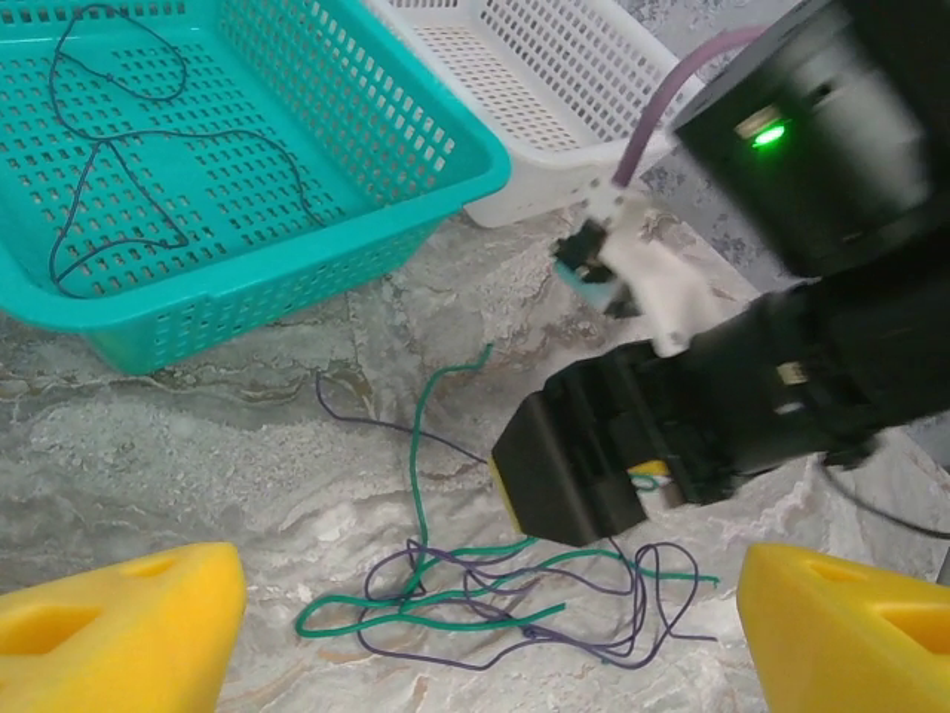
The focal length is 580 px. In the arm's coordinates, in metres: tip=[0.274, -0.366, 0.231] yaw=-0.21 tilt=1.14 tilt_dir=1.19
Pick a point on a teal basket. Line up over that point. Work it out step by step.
Teal basket: at (431, 132)
Going straight down, the gripper lands: below the image
Gap right in the image ≈ 0.004 m
Gap up in the image ≈ 0.310 m
Image right, in the arm's axes = (cos(yaw), sin(yaw)) = (cos(-0.21), sin(-0.21)) = (0.978, -0.208)
Image up, in the arm's axes = (-sin(yaw), cos(yaw)) = (0.208, 0.978)
Move = gap right * image right + gap up * image up = 0.004 * (0.978, -0.208) + 0.310 * (0.208, 0.978) = (0.068, 0.302) m
Goal = tip + move = (0.274, -0.366) + (0.068, 0.302) = (0.342, -0.064) m
Distance to move = sqrt(0.068^2 + 0.302^2) = 0.310 m
Lined up already (within 0.02 m)? 0.310 >= 0.02, so no
